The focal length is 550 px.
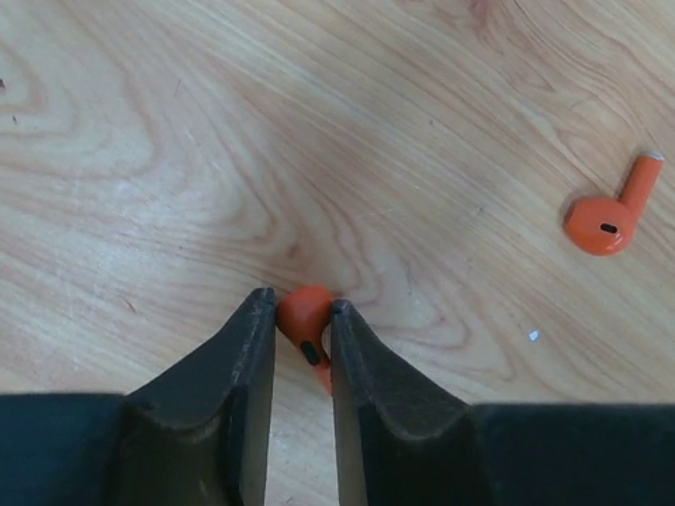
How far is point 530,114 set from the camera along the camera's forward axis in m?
0.152

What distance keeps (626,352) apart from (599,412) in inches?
5.98

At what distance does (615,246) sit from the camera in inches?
5.87

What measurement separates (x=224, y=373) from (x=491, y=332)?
9.6 cm

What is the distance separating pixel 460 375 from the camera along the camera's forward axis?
16.3 centimetres

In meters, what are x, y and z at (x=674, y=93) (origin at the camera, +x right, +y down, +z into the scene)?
(0.094, -0.044, 0.156)

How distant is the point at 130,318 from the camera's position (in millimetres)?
147

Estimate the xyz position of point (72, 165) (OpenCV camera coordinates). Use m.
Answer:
(-0.069, -0.023, 0.138)

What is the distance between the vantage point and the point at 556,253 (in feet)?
0.525

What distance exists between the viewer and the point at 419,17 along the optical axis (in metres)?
0.143

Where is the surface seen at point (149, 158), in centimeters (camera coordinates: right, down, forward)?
(-4.9, -2.5, 14.0)

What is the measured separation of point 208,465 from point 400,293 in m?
0.110

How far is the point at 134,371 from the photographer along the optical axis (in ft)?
0.492

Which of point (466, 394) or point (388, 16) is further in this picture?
point (466, 394)

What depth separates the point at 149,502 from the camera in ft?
0.143

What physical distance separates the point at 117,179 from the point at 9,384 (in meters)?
0.065

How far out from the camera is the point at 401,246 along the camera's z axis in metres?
0.154

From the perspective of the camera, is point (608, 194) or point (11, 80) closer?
point (11, 80)

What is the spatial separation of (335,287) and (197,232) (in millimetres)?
41

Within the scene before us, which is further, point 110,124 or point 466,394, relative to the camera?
point 466,394

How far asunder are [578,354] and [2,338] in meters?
0.164
